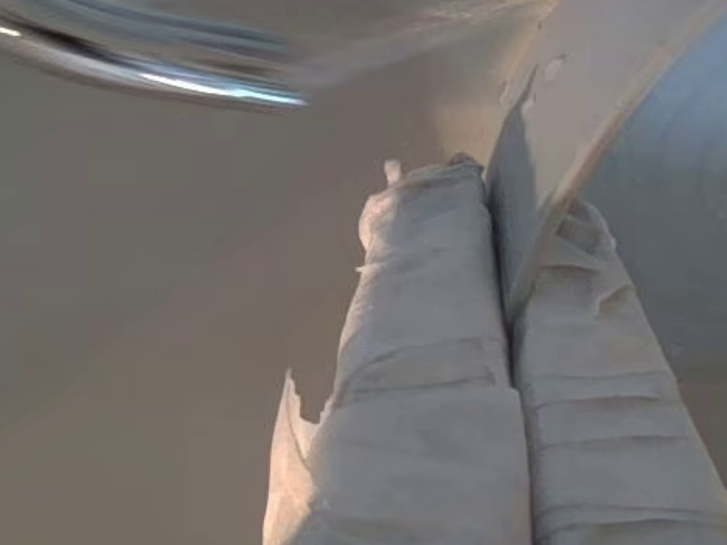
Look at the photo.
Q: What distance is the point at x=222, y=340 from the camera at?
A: 620 millimeters.
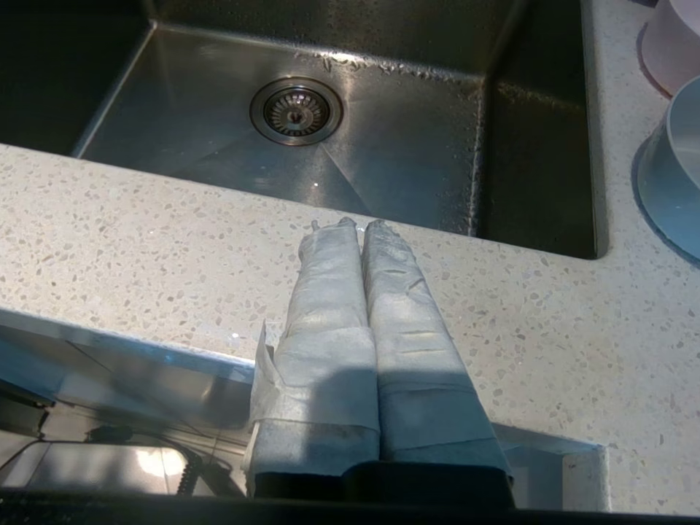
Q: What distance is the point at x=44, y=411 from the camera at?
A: 937 millimeters.
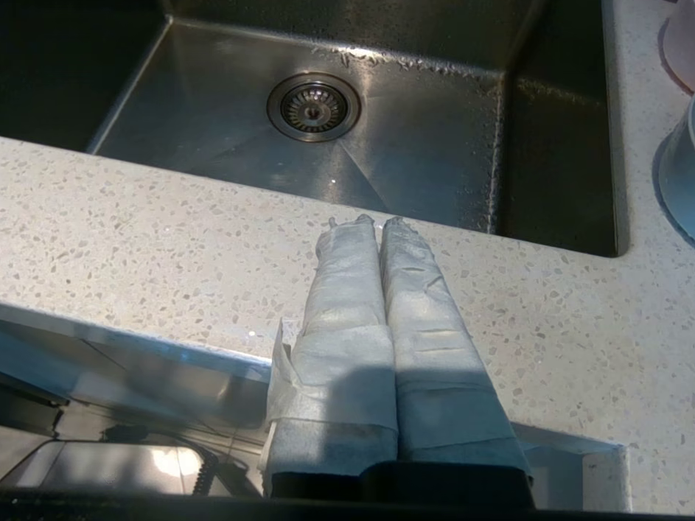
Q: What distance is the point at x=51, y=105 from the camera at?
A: 482 millimeters.
